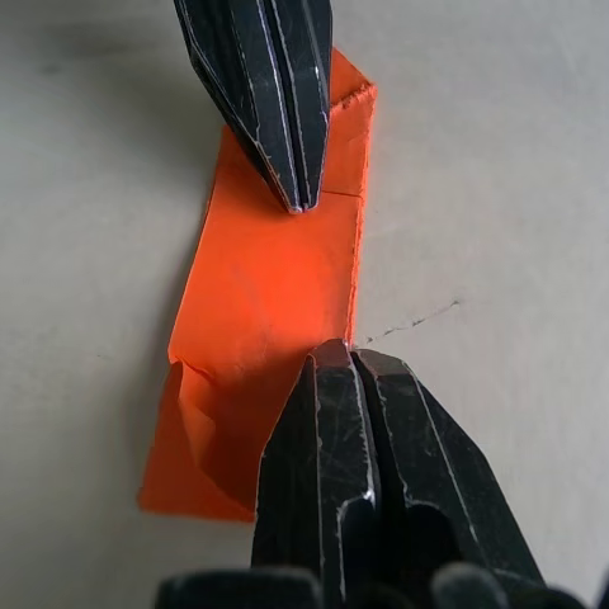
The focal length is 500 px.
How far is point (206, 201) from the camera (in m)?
0.123
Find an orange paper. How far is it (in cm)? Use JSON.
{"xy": [270, 292], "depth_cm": 11.3}
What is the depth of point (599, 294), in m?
0.124
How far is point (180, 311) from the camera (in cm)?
10.9
